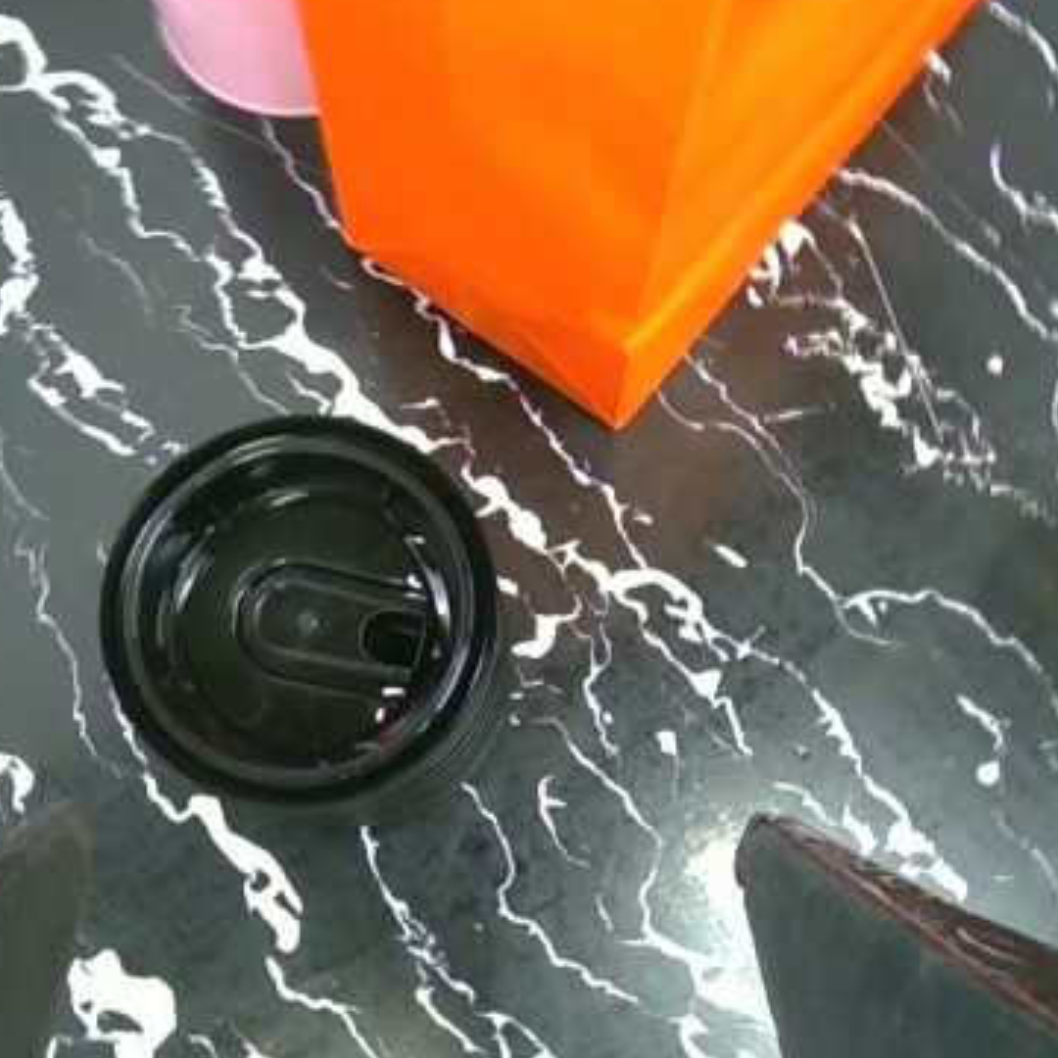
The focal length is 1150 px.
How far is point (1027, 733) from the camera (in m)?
0.325
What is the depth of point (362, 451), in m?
0.260
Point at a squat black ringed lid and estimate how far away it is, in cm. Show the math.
Pixel: (298, 603)
Edge pixels: (104, 611), (498, 611)
Size in pixels = 498 − 104 = 394 px
Real size ≈ 8.9 cm
Distance = focal length × real size / size in pixels = 1150 × 8.9 / 394 = 26.0 cm
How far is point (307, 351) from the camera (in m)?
0.365
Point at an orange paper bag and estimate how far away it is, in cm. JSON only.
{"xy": [574, 157], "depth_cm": 24.4}
